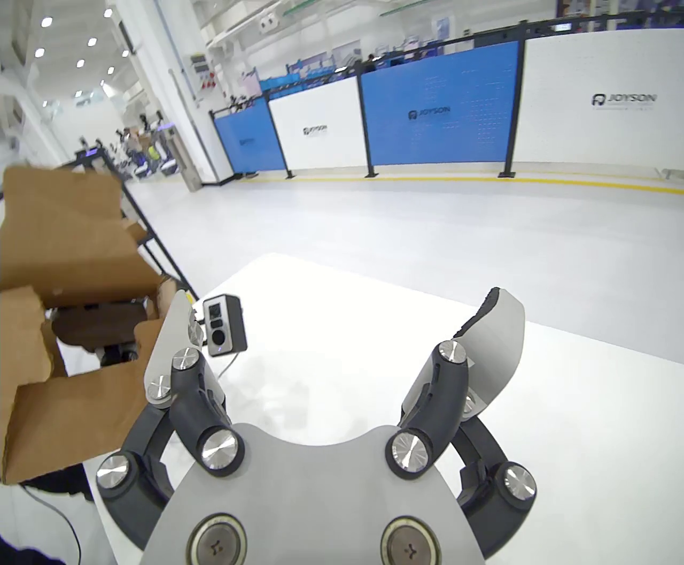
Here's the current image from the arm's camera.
> Tell me the distance from the viewpoint to the point at column 348, row 404.
1.2 ft
> Say the depth of the point at column 193, row 244.
9.0 ft
> How far away does the point at column 488, row 124 sit from the point where this was shot?
7.1 ft
> What depth does the camera see the point at column 449, row 162 at?
8.5 ft
> Which is nearest the camera out of the point at column 433, row 102 and the point at column 328, row 398?
The point at column 328, row 398
> Report the depth value at the point at column 146, row 109.
13.9 ft
> Let me check the distance from the point at column 488, row 124 to the point at column 146, row 109.
16.9 ft
> Next, the distance between the point at column 328, row 398 and the point at column 193, row 244.
9.1 ft
